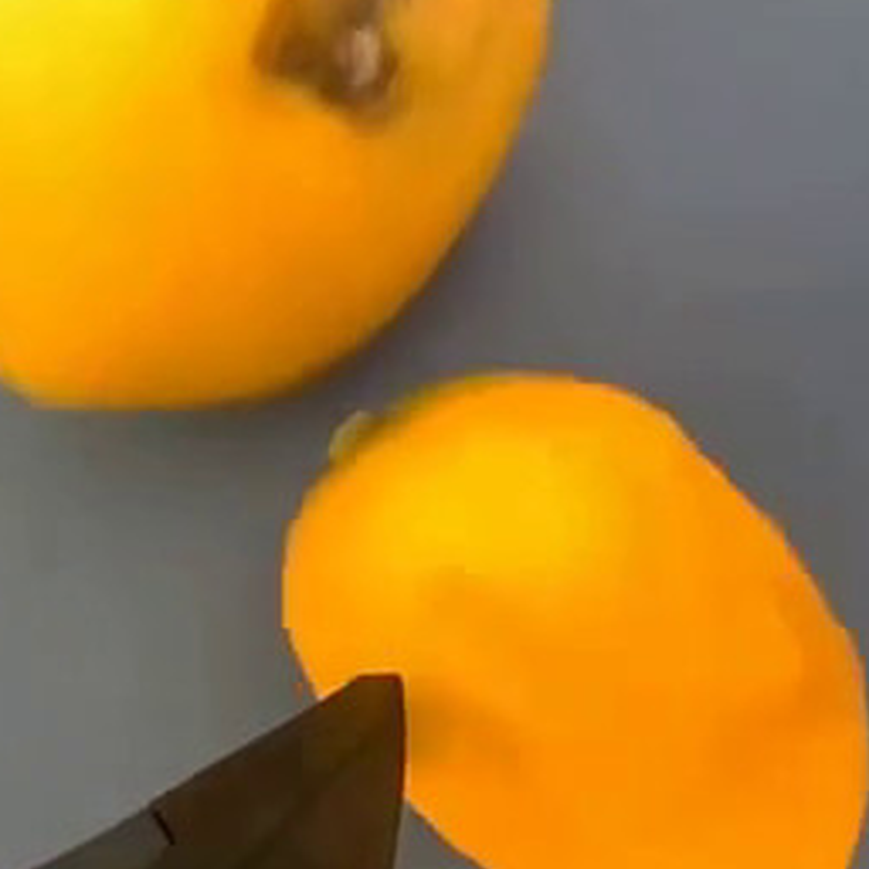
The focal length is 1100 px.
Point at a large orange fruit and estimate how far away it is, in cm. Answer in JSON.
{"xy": [538, 565], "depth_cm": 11.0}
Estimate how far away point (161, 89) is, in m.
0.104
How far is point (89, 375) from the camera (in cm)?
12.0
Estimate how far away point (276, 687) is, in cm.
15.3
